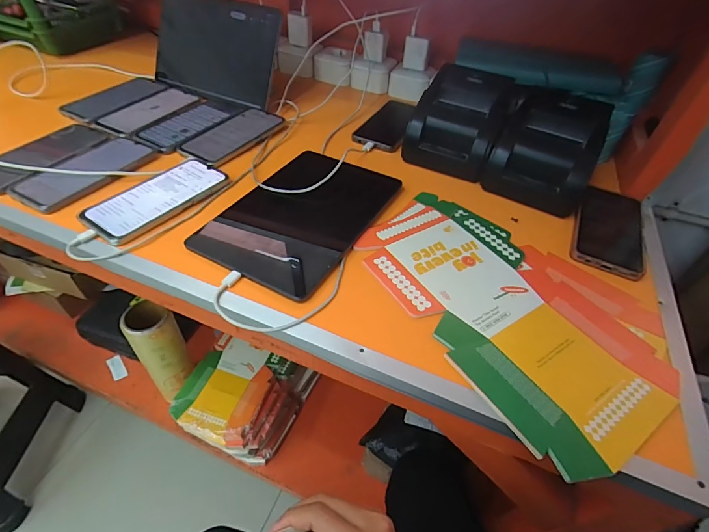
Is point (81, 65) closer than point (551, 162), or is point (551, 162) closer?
point (551, 162)

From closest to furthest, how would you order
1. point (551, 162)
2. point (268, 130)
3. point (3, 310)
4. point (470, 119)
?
point (551, 162), point (470, 119), point (268, 130), point (3, 310)

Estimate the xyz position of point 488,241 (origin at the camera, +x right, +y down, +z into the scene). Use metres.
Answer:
(0.165, -0.030, 0.467)

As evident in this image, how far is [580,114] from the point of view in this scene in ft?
1.724

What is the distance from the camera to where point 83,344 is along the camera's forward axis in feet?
3.512

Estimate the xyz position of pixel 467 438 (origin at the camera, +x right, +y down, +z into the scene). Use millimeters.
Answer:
(107, 164, 359)

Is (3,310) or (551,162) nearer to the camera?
(551,162)

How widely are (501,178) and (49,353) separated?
4.200ft

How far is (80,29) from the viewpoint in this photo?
822mm

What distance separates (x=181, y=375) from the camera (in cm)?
91.3

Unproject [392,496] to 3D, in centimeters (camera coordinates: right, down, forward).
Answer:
(6.7, 40.6, 66.4)

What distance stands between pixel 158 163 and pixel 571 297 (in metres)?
0.566

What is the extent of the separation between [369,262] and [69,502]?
1216 mm

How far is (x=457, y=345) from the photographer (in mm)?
358

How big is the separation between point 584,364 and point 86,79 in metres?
0.971

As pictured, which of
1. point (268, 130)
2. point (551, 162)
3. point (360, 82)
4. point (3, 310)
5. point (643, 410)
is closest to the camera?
point (643, 410)

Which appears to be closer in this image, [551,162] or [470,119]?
[551,162]

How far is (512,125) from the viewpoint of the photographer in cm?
54.0

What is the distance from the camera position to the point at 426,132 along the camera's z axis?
0.560 meters

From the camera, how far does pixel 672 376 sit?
34.1cm

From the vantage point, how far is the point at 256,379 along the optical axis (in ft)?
2.850

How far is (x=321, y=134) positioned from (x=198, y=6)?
1.042 ft

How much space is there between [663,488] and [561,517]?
0.505 ft
